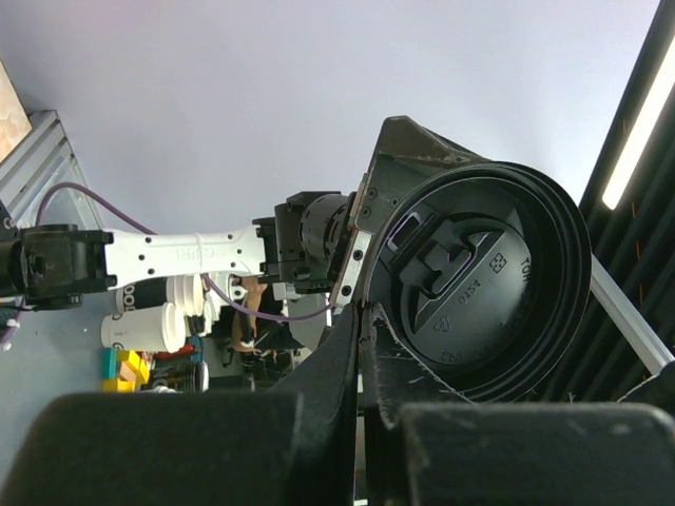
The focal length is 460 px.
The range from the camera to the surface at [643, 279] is 244.6 centimetres.
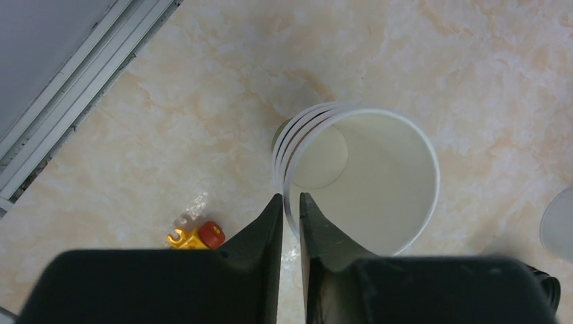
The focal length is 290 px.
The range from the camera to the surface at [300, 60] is 29.6 centimetres.
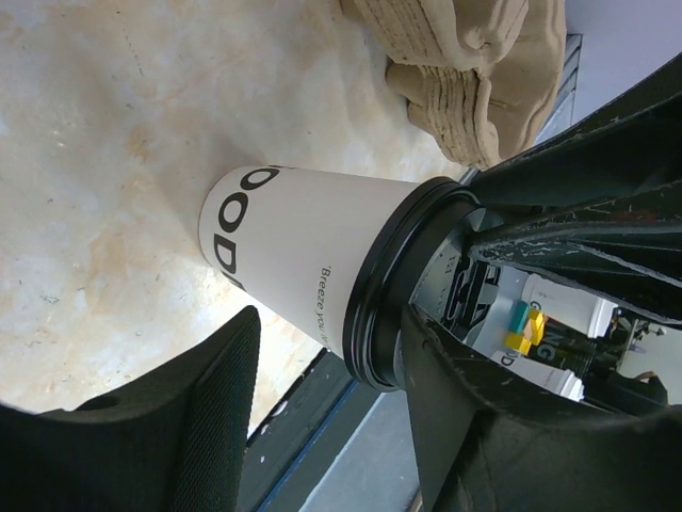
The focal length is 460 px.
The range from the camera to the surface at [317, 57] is 25.3 centimetres.
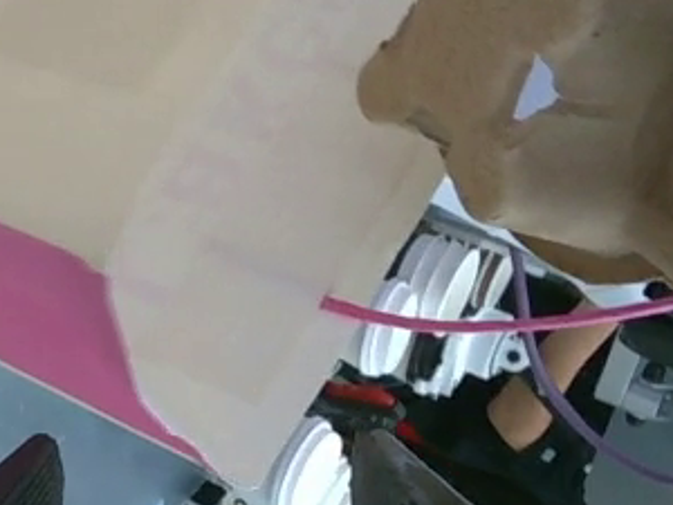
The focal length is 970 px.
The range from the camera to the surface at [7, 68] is 18.0 centimetres.
